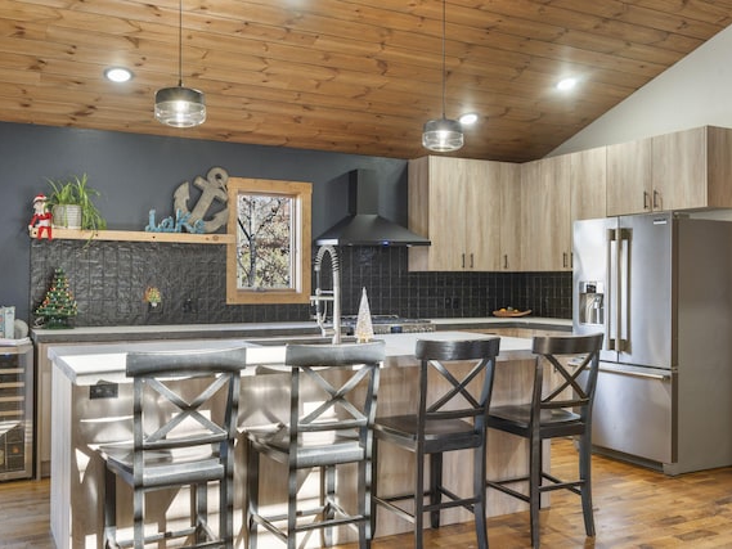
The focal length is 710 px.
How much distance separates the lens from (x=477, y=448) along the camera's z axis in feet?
10.5

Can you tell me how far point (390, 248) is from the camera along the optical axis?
21.0 ft

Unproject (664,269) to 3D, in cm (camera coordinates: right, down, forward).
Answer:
(198, -3, 474)

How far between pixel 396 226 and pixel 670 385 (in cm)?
243

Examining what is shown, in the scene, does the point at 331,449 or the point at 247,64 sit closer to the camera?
the point at 331,449

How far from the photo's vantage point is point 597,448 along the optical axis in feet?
17.3

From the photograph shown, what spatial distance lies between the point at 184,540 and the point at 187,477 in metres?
0.64

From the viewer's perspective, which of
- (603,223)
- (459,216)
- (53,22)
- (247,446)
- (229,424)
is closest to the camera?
(229,424)

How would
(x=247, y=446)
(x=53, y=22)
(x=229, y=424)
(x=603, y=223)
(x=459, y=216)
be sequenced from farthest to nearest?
1. (x=459, y=216)
2. (x=603, y=223)
3. (x=53, y=22)
4. (x=247, y=446)
5. (x=229, y=424)

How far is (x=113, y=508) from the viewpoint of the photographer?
2849mm

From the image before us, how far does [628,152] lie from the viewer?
5463 millimetres

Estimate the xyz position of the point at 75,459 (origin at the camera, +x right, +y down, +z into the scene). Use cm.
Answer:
(-117, 74, 287)

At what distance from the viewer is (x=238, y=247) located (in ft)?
19.2

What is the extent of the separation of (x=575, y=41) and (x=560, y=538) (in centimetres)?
340

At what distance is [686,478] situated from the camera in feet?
15.2

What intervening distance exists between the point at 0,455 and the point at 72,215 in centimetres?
164

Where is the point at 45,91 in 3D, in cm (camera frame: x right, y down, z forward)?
(-212, -121, 471)

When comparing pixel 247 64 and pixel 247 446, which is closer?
pixel 247 446

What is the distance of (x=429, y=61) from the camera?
5.02 meters

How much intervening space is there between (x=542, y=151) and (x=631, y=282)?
224 centimetres

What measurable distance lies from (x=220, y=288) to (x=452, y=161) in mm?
2256

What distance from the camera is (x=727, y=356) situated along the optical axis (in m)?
4.97
